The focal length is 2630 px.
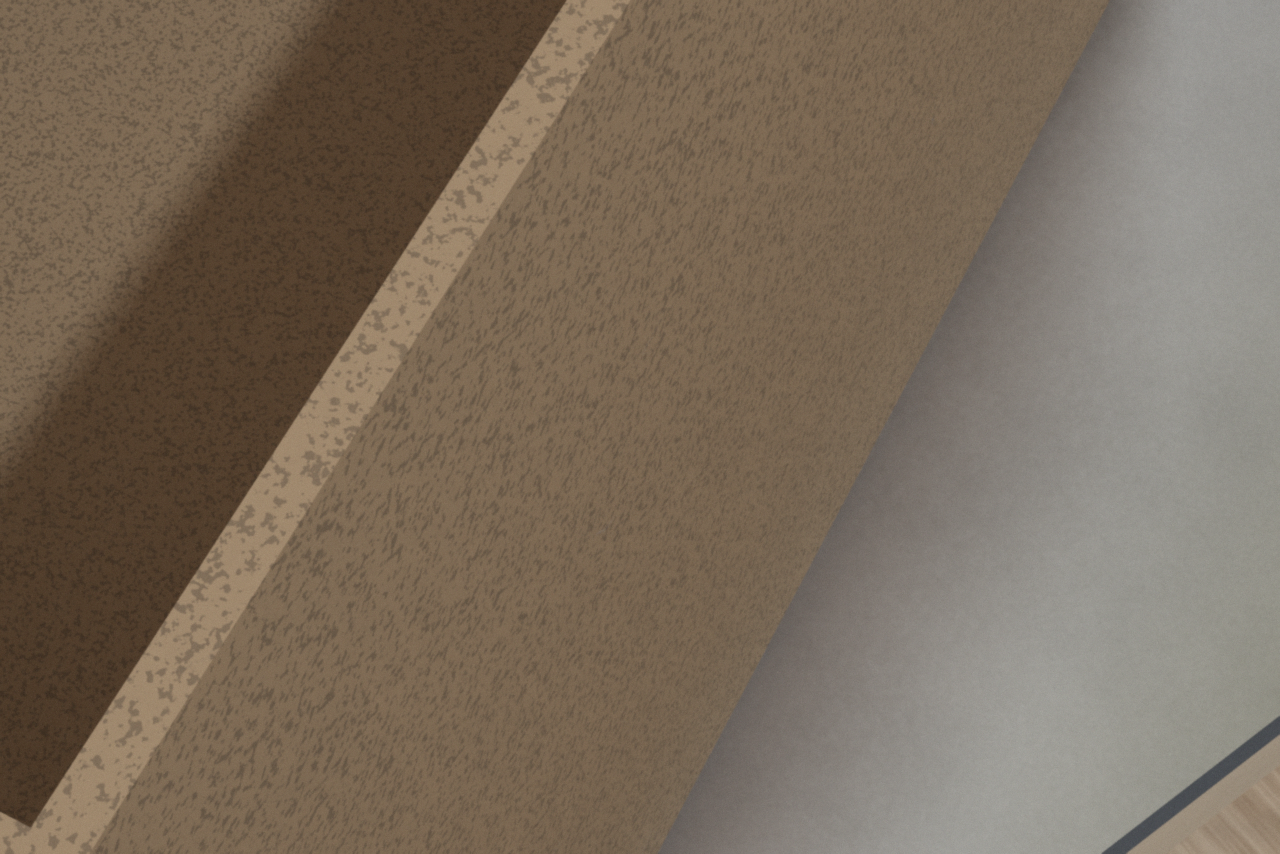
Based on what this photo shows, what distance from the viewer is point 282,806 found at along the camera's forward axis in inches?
7.94

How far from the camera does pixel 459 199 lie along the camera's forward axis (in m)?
0.189

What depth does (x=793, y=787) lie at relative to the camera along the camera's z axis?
1.313 feet

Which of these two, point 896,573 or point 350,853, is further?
point 896,573

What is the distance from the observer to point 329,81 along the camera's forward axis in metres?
0.457

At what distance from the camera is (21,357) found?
43.1 cm

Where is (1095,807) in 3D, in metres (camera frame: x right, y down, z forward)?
(0.069, 0.058, 0.399)

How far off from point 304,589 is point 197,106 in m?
0.283

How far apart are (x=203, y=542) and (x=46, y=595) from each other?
0.084ft

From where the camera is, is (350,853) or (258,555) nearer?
(258,555)

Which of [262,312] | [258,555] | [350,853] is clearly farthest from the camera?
[262,312]

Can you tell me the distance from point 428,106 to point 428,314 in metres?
0.274

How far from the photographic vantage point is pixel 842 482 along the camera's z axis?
0.412 metres

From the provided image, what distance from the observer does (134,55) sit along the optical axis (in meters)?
0.459

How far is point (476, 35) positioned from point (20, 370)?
99 mm

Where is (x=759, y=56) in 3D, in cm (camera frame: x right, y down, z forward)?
(1.1, -3.4, 24.3)

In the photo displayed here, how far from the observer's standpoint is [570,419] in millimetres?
234

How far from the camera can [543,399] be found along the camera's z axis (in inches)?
8.77

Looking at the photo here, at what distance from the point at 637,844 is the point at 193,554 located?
0.090m

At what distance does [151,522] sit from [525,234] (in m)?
0.232

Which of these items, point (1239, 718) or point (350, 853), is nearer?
point (350, 853)

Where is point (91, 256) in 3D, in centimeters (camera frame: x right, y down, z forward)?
(-9.2, -2.9, 44.0)

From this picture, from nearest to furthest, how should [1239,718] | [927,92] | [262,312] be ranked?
1. [927,92]
2. [1239,718]
3. [262,312]
